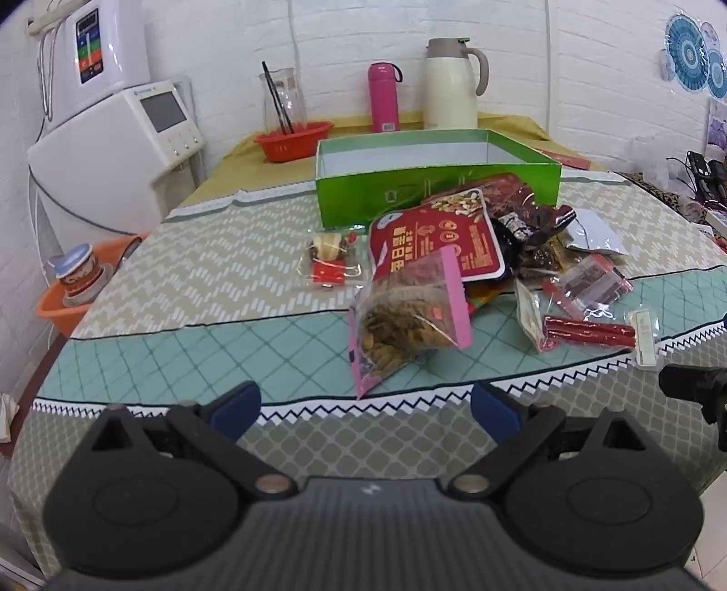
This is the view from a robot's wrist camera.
the open green box at (x=435, y=187) further from lens than the surface at (x=323, y=281)
Return a boolean.
Answer:
true
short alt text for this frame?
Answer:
Gripper facing packaged snacks on a table
what depth is the white appliance at (x=118, y=150) at
I need it in cm.
Answer:
51.5 centimeters or so.
Which sits in front relative to the camera, the pink flask at (x=384, y=98) or the small wrapped sweet pack at (x=330, y=262)?
Answer:
The small wrapped sweet pack sits closer.
I want to know how far the pink flask at (x=384, y=98) is from the white appliance at (x=118, y=150). I need it in cm.
Answer:
Somewhere around 60.7 centimeters.
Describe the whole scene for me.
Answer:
A two-fingered black gripper is pointed at a table with a patterned cloth, where assorted snack packets lie in front of an open green box. Behind the box are a pink flask, a cream jug and a small red basket against a white brick wall. White appliances stand on the left.
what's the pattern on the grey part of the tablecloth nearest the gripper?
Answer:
It has a repeating lattice of small diamond-like shapes with light outlines.
